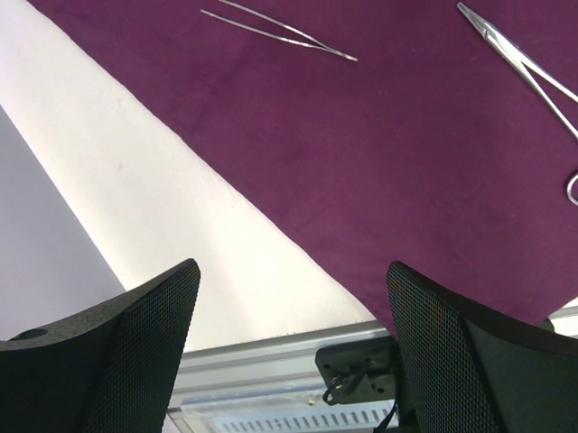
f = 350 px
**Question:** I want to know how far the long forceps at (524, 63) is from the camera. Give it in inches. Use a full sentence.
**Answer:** The long forceps at (524, 63) is at a depth of 8.1 inches.

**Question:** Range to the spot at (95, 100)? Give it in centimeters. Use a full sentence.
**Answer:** The spot at (95, 100) appears at a camera distance of 26.5 centimeters.

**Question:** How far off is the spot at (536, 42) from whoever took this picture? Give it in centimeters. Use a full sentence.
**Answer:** From the viewpoint of this photo, the spot at (536, 42) is 20.0 centimeters away.

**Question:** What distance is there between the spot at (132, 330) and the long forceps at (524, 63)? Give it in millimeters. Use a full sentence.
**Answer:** Between the spot at (132, 330) and the long forceps at (524, 63), the distance is 243 millimeters.

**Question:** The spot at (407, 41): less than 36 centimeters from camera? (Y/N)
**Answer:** Y

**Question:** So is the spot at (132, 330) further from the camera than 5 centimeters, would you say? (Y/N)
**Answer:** Y

